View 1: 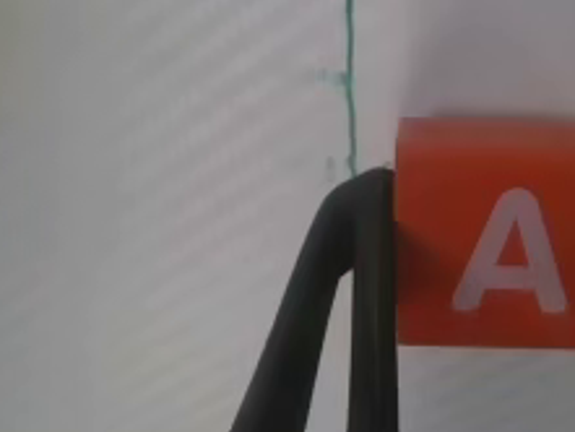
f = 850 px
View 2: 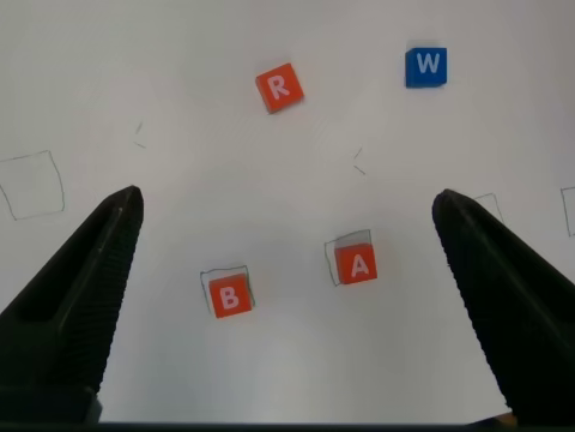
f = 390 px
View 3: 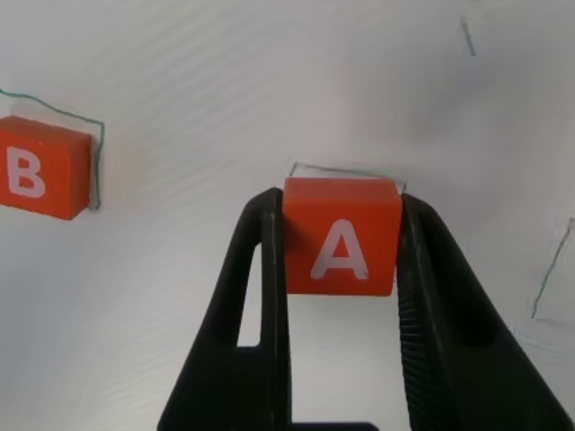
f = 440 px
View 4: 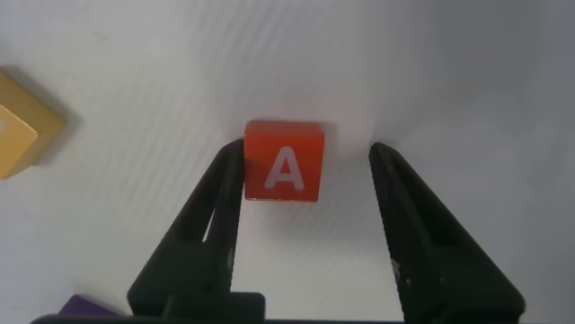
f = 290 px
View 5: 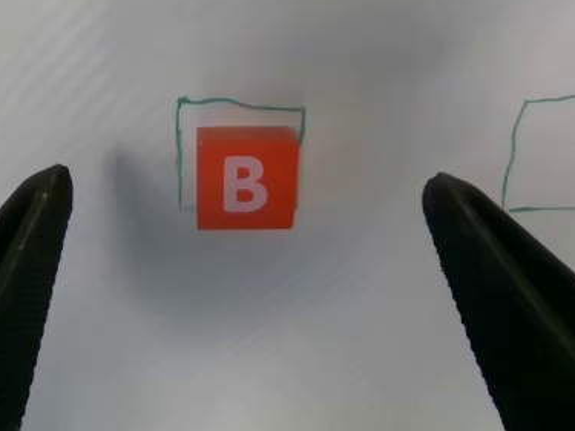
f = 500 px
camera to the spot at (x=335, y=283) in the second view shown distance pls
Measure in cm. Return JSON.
{"value_cm": 34.4}
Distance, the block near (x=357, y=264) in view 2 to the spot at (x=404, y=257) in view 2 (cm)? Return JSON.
{"value_cm": 5.1}
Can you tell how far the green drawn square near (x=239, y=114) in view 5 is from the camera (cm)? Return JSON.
{"value_cm": 15.3}
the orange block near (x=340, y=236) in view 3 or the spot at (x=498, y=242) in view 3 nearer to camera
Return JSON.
{"value": "orange block near (x=340, y=236) in view 3"}
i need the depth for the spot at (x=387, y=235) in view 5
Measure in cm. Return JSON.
{"value_cm": 18.1}
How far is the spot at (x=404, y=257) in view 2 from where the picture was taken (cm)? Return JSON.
{"value_cm": 35.4}
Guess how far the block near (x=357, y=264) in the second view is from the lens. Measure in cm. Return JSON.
{"value_cm": 33.0}
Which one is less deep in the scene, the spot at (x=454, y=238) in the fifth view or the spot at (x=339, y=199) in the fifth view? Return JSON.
{"value": "spot at (x=454, y=238) in the fifth view"}
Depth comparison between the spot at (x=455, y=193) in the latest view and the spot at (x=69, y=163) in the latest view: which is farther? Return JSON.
{"value": "spot at (x=69, y=163) in the latest view"}
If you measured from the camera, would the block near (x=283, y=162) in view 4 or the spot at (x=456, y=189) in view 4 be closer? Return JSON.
{"value": "block near (x=283, y=162) in view 4"}
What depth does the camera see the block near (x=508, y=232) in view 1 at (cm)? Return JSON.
{"value_cm": 11.1}
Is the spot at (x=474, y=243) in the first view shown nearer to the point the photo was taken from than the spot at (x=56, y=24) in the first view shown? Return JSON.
{"value": true}
